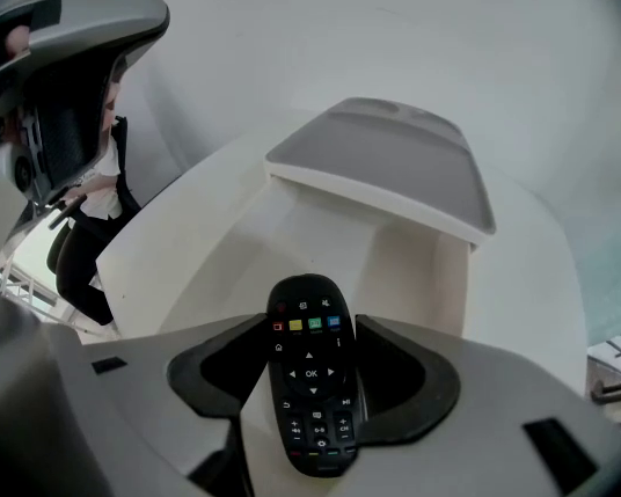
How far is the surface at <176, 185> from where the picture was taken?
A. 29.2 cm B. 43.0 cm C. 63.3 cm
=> A
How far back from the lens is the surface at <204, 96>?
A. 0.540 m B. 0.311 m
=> A
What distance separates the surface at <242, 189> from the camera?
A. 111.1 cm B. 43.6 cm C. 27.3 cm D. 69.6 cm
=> C
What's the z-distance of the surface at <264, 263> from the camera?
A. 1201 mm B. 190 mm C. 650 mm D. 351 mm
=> B
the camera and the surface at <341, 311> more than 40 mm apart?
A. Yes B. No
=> A
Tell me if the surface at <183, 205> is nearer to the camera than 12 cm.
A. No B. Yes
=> A
